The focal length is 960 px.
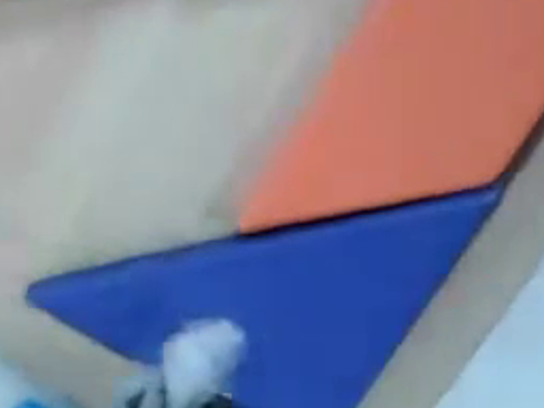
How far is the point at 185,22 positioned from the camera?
0.131m

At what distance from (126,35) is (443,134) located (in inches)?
1.76

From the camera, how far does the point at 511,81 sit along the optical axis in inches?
4.88

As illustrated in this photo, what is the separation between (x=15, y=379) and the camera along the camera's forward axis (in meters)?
0.147

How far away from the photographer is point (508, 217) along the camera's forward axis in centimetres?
13.0

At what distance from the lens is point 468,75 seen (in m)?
0.124

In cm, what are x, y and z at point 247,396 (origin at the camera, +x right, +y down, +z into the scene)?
(-0.4, 2.8, 13.8)

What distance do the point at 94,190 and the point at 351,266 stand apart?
0.126 feet

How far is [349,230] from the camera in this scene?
0.130m

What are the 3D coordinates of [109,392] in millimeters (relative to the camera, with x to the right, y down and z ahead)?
(-25, 28, 143)

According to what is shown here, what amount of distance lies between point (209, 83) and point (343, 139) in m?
0.020

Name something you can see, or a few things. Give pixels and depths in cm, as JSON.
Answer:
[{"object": "blue triangle", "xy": [296, 296], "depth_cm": 13.4}, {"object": "square wooden tray", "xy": [39, 132], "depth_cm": 13.6}, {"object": "orange parallelogram", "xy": [487, 47], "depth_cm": 12.3}]

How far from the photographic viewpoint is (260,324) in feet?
0.443

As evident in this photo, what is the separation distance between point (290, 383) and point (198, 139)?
0.122 ft

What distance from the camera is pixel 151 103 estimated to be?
134 millimetres
